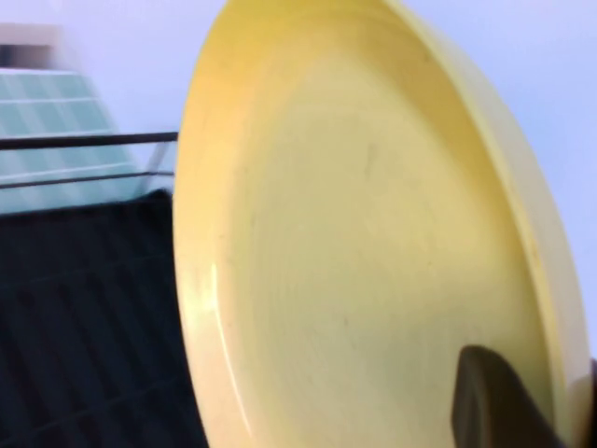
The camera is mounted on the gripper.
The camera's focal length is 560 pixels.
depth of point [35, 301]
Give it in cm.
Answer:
48.6 cm
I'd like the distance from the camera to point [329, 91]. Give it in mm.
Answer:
176 mm
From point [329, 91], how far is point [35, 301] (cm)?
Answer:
39.9 cm
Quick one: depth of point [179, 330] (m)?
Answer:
0.534 m
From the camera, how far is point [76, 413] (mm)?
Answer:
447 mm
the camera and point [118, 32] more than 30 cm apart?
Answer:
Yes
